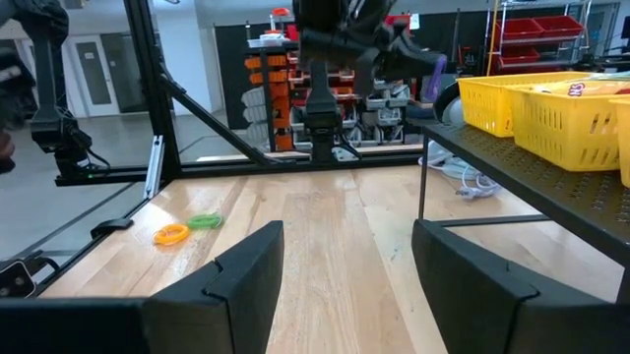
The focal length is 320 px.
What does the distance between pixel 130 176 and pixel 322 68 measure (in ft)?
1.72

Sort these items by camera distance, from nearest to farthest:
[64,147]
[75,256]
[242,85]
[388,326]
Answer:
[388,326] < [75,256] < [64,147] < [242,85]

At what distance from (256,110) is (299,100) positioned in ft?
1.62

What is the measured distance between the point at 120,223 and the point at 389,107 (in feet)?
6.69

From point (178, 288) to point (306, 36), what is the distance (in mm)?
447

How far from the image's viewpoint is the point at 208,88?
186.29 inches

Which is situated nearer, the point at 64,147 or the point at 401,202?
the point at 401,202

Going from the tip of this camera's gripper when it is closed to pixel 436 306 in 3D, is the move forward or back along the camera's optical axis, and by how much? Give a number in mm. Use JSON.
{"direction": "back", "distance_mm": 21}

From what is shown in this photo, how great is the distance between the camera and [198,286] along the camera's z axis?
2.43 inches

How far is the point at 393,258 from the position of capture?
41.1 centimetres

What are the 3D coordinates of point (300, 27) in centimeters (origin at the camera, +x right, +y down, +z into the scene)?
(-2.2, -21.7, 45.3)

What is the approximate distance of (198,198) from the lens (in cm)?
64.4

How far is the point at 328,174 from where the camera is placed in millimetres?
732

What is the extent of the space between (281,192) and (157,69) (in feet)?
1.24

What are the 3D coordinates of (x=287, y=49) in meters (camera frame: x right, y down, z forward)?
(-0.217, -0.990, 2.430)

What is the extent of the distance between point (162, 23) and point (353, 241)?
5194 millimetres

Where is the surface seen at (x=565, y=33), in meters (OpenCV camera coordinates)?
(2.823, -1.637, 3.546)

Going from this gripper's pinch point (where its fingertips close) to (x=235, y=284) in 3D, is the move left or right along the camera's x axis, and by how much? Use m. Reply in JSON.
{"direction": "left", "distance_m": 0.027}

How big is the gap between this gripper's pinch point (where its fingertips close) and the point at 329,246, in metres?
0.34

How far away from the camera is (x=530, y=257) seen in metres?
0.39

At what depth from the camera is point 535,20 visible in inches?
142.49

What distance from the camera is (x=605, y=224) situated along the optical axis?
0.17 meters

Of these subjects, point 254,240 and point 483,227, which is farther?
point 483,227

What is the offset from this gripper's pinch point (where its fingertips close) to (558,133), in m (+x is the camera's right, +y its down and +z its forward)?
(0.174, -0.053, 0.129)

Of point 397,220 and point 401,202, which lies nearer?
point 397,220

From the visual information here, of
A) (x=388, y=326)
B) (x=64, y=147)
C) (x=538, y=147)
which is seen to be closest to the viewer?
(x=538, y=147)

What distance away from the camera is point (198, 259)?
43.4 cm
